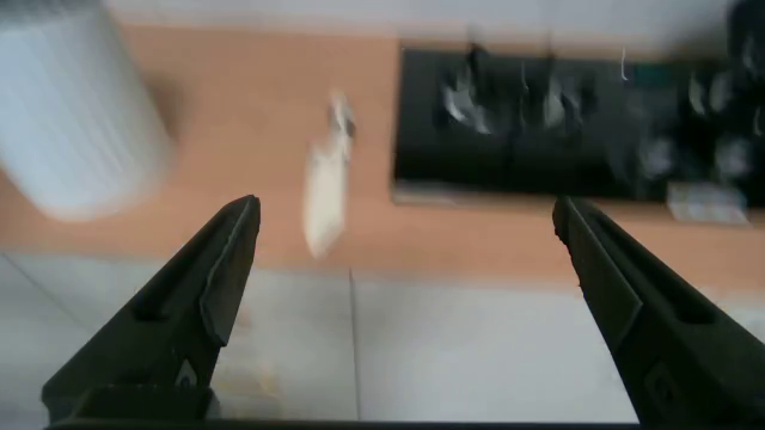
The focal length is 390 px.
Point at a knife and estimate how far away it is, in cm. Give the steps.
Pixel: (325, 179)
Endpoints: (305, 172), (348, 177)
Size in the image = √((348 − 305)² + (177 − 172)²) = 43 px
True size ≈ 5.1 cm
Distance from the camera = focal length × true size ÷ size in the image = 390 × 5.1 ÷ 43 = 46.3 cm
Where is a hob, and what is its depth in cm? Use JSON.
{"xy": [562, 120], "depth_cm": 53.9}
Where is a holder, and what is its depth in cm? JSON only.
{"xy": [78, 108], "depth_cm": 34.6}
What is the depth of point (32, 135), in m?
0.328
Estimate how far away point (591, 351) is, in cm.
47.1
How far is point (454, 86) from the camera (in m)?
0.590
